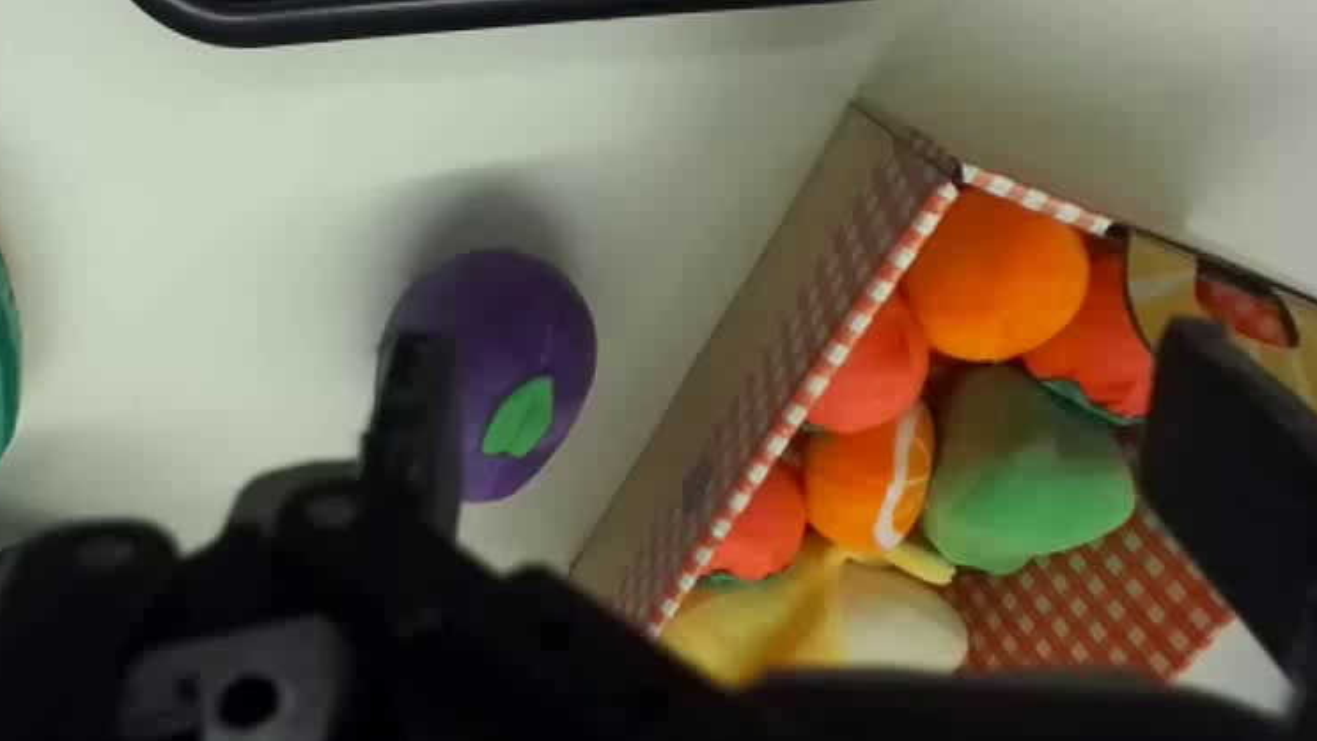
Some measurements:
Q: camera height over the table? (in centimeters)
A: 36.3
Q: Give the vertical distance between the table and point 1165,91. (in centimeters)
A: 0.0
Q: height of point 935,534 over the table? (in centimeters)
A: 4.9
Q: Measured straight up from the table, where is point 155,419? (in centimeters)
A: 0.0
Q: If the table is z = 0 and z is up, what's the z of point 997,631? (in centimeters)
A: 4.8
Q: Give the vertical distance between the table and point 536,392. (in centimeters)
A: 9.0
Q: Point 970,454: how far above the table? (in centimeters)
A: 4.8
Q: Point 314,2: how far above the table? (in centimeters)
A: 1.9
